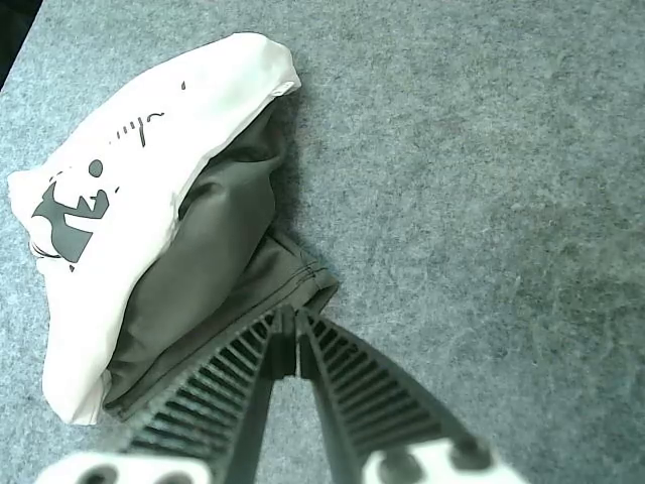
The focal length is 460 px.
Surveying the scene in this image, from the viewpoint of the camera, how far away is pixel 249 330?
0.12 metres

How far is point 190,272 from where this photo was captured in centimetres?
25.1

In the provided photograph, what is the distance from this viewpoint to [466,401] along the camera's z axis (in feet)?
0.84

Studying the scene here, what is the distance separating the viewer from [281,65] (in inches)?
11.33

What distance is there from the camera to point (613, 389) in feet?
0.80

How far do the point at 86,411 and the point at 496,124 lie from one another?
0.986 ft

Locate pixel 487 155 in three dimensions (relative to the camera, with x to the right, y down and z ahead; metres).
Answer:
(0.108, -0.051, 0.286)

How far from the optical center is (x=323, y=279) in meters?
0.28

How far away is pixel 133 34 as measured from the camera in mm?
384

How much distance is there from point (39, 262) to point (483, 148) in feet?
0.97

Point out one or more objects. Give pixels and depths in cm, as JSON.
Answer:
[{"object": "grey shirt", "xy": [216, 262], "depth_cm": 25.3}, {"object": "folded white shirt", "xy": [140, 151], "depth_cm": 26.3}]

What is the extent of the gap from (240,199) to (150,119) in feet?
0.24

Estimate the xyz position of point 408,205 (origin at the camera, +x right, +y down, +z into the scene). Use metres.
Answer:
(0.060, -0.020, 0.288)

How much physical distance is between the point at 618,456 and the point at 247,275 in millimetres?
221

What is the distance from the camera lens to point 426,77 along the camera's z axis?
1.014 ft
